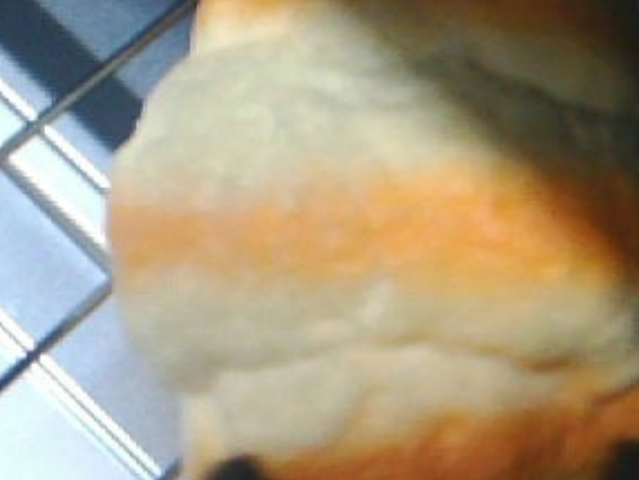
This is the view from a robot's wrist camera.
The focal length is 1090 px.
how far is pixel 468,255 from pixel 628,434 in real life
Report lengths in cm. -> Approximately 2.8cm.
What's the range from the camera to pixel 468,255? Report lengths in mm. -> It's about 107mm away.
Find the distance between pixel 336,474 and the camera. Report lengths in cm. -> That's 11.0cm.
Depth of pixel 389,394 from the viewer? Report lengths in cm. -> Estimated at 10.9cm.
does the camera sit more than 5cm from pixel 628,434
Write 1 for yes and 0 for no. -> 1
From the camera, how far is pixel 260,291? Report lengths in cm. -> Close to 11.4cm.
